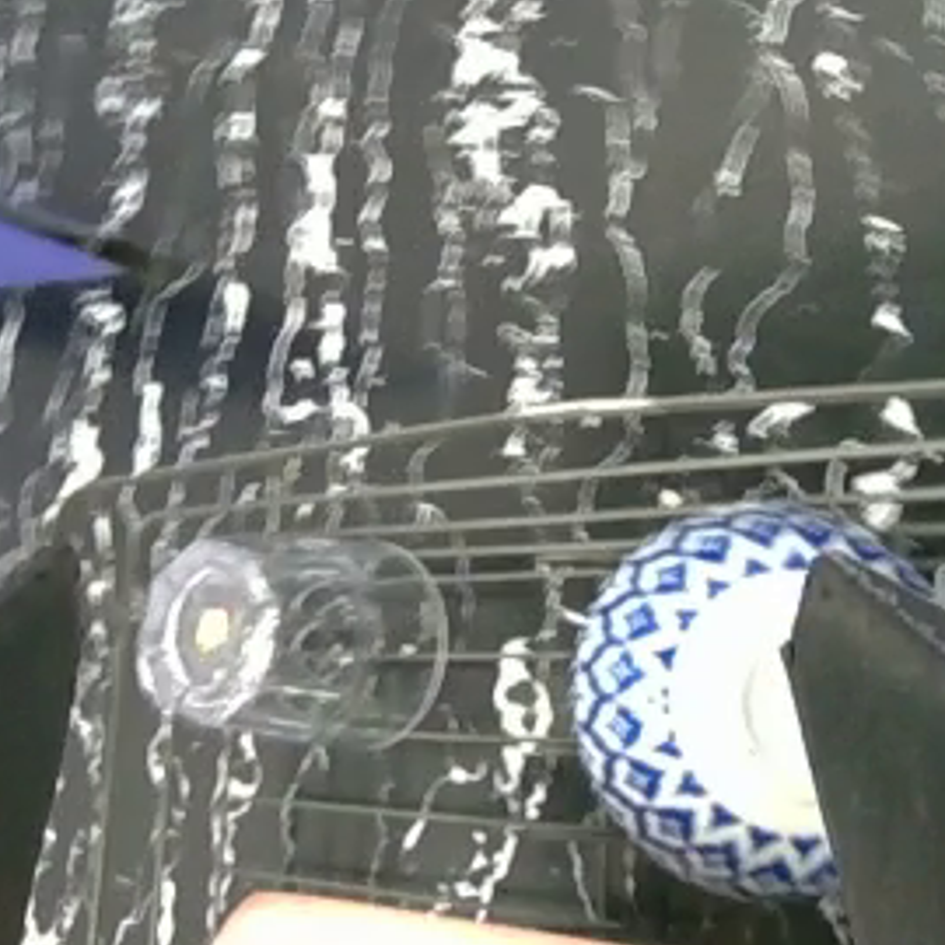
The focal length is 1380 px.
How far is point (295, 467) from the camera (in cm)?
63.8
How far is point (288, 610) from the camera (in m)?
0.486
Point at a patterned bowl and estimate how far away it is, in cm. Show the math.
Location: (691, 747)
Opposite edges: (672, 870), (787, 507)
Span in the image = √((787 − 672)² + (870 − 507)²) = 381 px
Physical span ≈ 10.7 cm
Distance = focal length × physical span ÷ span in the image = 1380 × 10.7 ÷ 381 = 38.8 cm
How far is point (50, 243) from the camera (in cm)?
71.5
